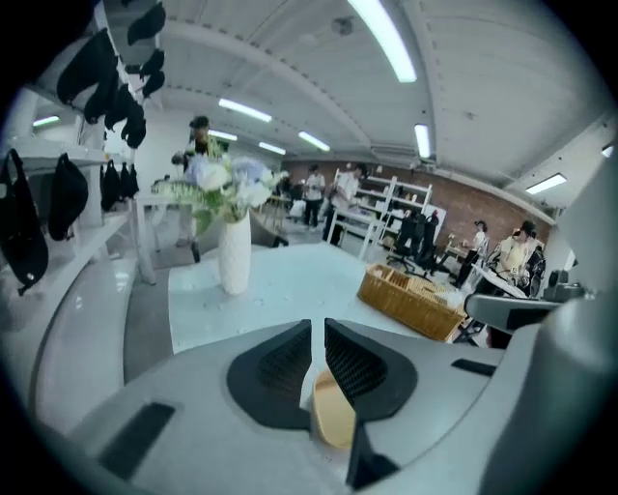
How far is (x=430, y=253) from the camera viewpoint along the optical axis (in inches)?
72.96

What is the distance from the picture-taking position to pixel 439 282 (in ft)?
7.714

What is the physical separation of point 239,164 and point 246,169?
0.073ft

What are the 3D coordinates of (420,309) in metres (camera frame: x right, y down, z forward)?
(0.280, 0.162, 0.316)

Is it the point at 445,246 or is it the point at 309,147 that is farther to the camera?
the point at 309,147

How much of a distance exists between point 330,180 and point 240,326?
208.57 inches

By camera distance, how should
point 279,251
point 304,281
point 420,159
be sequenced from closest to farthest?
point 304,281 → point 279,251 → point 420,159

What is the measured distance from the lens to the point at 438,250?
1.917 metres

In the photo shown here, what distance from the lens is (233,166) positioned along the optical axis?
9.11 inches

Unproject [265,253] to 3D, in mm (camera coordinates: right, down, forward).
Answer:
(-187, 23, 551)

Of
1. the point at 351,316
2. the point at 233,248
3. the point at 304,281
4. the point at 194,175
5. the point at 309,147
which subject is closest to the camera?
the point at 194,175

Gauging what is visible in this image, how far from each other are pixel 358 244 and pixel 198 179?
147.56 inches

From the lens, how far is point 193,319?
222mm

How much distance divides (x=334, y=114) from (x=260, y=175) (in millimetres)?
3283

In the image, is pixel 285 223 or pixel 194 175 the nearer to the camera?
pixel 194 175

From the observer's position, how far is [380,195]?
3680 millimetres

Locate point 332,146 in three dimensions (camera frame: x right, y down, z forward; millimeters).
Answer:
(620, -3258, 4129)

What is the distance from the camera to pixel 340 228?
8.795 feet

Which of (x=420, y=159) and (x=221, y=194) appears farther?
(x=420, y=159)

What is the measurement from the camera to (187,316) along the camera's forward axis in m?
0.222

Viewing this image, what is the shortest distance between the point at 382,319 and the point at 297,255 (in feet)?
1.280

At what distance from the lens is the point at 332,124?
116.25 inches

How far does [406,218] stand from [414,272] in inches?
43.09
